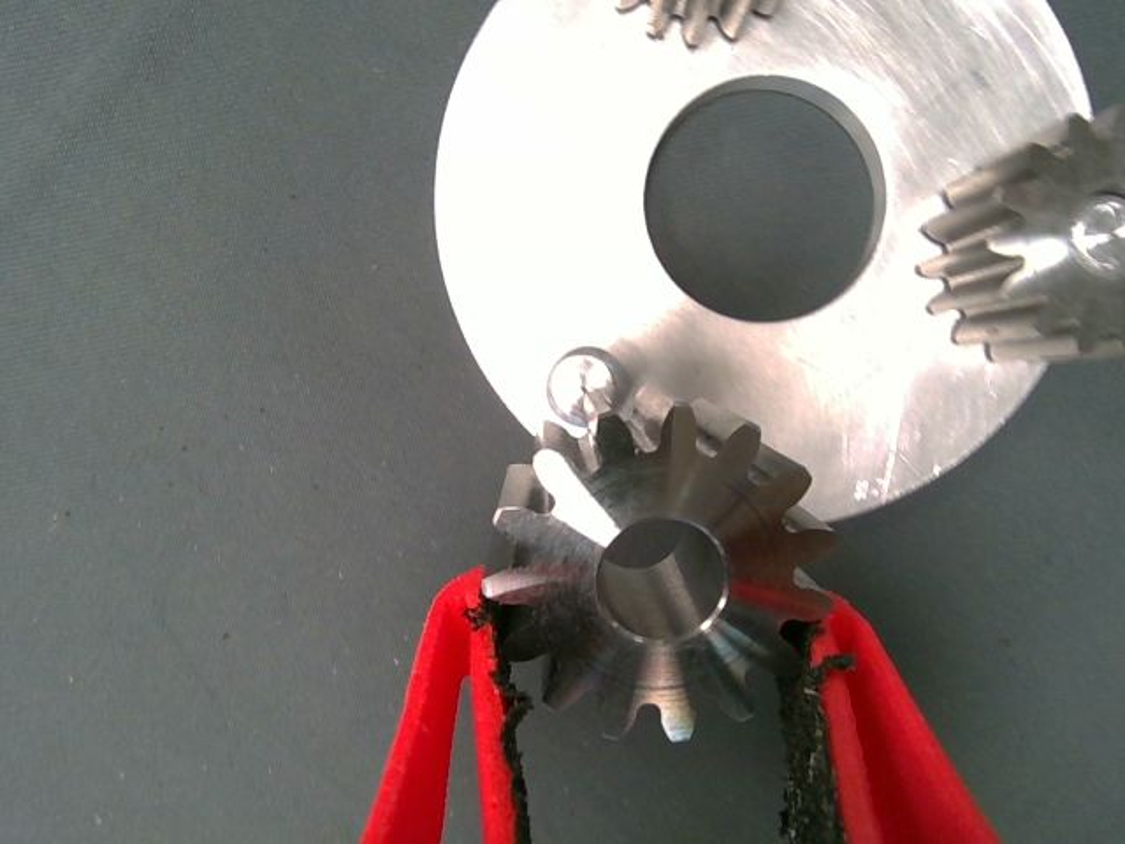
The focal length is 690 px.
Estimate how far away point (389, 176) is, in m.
0.147
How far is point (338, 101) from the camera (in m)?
0.147
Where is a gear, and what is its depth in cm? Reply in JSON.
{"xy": [1029, 232], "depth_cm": 11.6}
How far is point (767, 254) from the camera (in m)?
0.148
